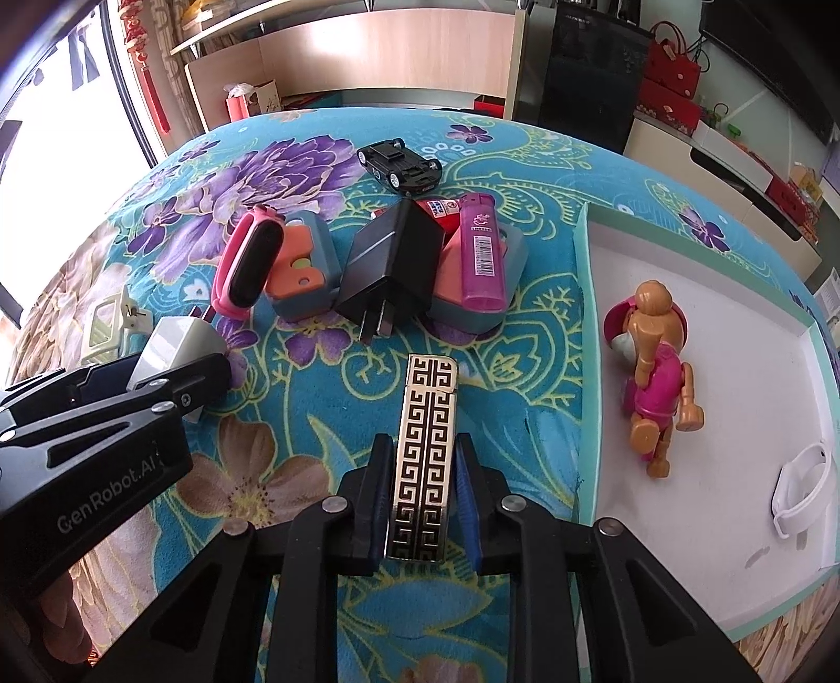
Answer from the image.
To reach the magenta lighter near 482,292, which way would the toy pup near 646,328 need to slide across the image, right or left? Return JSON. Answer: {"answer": "left"}
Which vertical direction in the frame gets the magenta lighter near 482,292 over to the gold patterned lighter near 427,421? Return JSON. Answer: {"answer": "down"}
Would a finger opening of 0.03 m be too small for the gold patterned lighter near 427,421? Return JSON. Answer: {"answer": false}
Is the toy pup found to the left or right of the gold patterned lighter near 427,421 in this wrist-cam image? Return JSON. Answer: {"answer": "right"}
